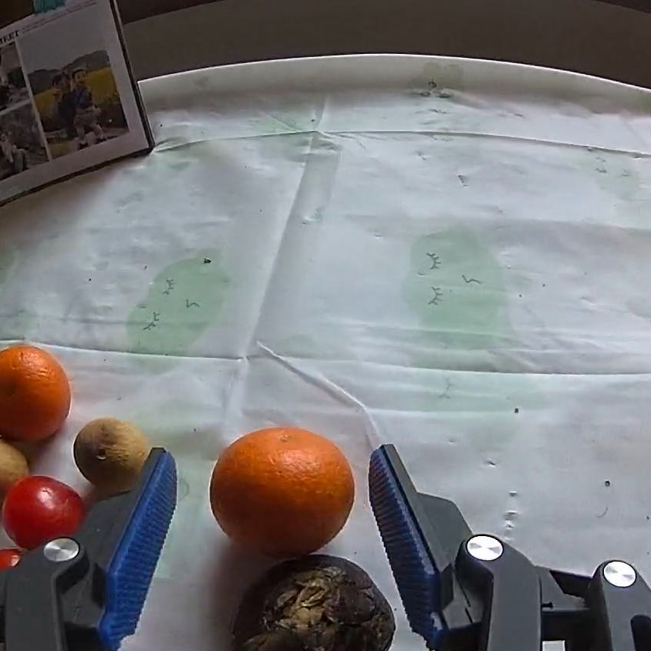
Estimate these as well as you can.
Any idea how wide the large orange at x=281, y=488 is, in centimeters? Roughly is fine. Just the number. 4
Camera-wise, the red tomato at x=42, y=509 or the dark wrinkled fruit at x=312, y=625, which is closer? dark wrinkled fruit
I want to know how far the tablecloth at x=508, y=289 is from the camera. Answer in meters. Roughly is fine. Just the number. 0.18
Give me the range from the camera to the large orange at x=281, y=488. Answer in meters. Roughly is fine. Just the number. 0.11
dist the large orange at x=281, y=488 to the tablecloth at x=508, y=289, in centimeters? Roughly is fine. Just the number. 13
